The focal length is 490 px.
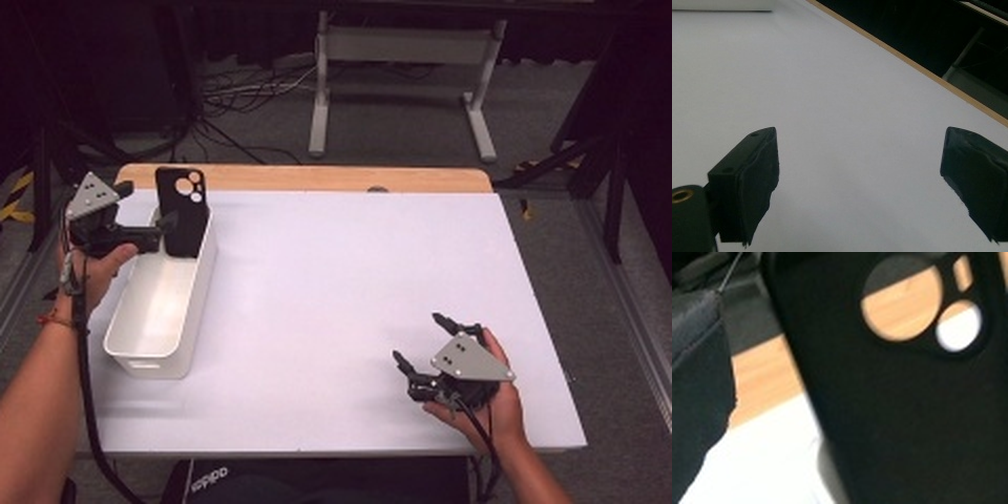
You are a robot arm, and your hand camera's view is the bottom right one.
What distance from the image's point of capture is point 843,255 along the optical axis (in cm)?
14.9

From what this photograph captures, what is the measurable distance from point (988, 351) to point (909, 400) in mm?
34

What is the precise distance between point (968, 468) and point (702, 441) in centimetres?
12.1

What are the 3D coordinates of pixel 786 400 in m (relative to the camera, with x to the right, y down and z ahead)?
(-0.033, 0.014, 0.333)

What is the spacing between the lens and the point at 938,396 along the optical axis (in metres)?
0.172

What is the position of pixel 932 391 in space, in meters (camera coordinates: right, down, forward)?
(0.033, 0.005, 0.171)

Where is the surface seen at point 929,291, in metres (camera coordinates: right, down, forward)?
(0.078, -0.074, 0.414)

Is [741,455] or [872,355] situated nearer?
[872,355]

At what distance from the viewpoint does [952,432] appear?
0.177 meters

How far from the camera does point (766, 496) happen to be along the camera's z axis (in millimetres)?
279

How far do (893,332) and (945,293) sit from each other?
0.669 feet

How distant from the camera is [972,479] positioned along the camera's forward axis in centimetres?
18.5

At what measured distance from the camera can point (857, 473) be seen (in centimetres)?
17.2

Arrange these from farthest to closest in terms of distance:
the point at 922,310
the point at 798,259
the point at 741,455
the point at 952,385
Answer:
the point at 922,310
the point at 741,455
the point at 952,385
the point at 798,259

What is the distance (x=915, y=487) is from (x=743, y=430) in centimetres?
16.3

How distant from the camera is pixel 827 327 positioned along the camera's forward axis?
0.154m

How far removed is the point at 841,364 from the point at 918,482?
2.15 inches

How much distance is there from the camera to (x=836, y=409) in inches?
6.40

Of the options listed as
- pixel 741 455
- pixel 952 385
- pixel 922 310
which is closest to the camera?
pixel 952 385

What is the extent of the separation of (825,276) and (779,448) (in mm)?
169

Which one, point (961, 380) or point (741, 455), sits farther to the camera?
point (741, 455)

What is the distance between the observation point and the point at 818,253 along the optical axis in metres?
0.147

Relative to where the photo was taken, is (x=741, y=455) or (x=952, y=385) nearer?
(x=952, y=385)
